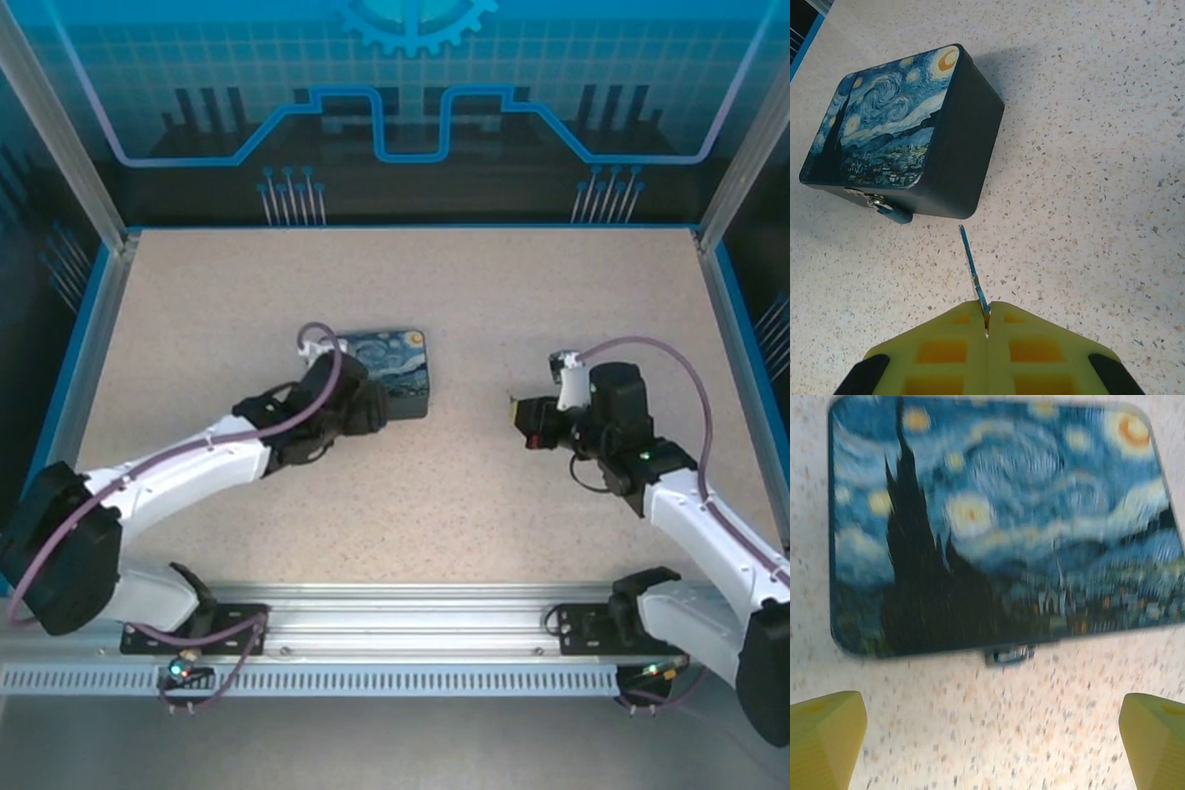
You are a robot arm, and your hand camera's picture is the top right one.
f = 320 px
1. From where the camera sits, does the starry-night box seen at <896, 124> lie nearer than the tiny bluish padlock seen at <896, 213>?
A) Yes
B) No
A) Yes
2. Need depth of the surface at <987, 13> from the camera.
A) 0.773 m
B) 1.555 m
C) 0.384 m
C) 0.384 m
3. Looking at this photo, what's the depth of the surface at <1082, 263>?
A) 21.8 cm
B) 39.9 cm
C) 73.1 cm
A) 21.8 cm
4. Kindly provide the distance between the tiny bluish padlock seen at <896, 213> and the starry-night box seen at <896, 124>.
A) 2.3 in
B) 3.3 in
B) 3.3 in
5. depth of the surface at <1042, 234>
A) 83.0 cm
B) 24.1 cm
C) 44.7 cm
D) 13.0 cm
B) 24.1 cm
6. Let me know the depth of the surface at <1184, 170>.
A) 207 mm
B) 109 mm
A) 207 mm
